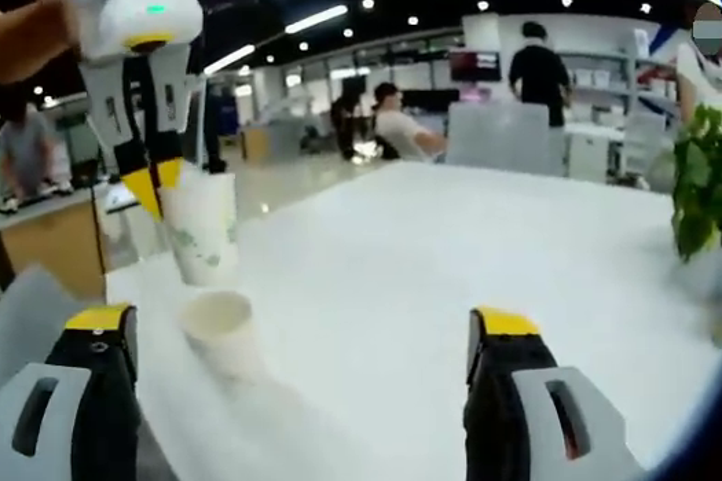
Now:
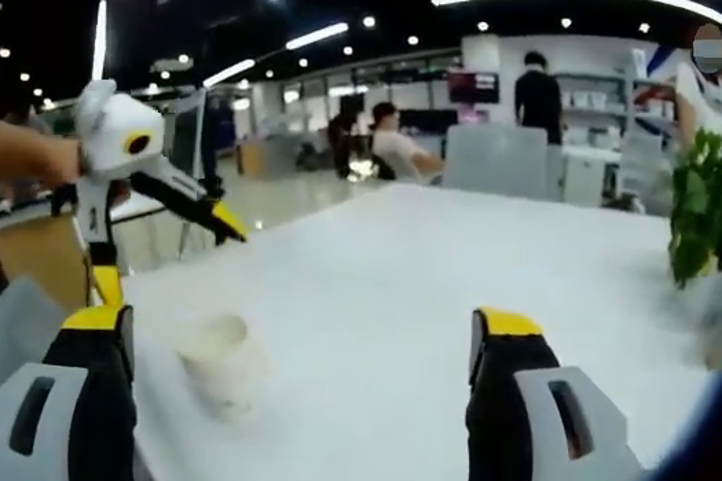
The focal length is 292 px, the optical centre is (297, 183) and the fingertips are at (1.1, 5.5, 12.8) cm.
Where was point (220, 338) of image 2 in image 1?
[225, 316]
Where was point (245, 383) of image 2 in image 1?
[250, 361]
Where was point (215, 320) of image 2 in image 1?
[220, 299]
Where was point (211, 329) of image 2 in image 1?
[216, 307]
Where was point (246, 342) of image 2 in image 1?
[251, 321]
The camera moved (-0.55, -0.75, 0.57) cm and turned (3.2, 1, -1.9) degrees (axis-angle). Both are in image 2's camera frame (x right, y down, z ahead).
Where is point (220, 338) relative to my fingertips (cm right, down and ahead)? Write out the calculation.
Same point in image 1: (225, 316)
Lens distortion: too large to triangulate
Estimated depth ≈ 23.2 cm
Right of the camera ≈ -7.0 cm
Down from the camera ≈ 14.2 cm
Offset = (right, down, depth) − fingertips = (-7.0, 14.2, 23.2) − (1.1, 5.5, 12.8) = (-8.1, 8.7, 10.4) cm
Between the fingers? no
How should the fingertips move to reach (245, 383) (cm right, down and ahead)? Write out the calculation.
Same point in image 1: (250, 361)
Lens distortion: too large to triangulate
Estimated depth ≈ 22.4 cm
Right of the camera ≈ -4.9 cm
Down from the camera ≈ 18.9 cm
Offset = (right, down, depth) − fingertips = (-4.9, 18.9, 22.4) − (1.1, 5.5, 12.8) = (-6.0, 13.4, 9.6) cm
Between the fingers? no
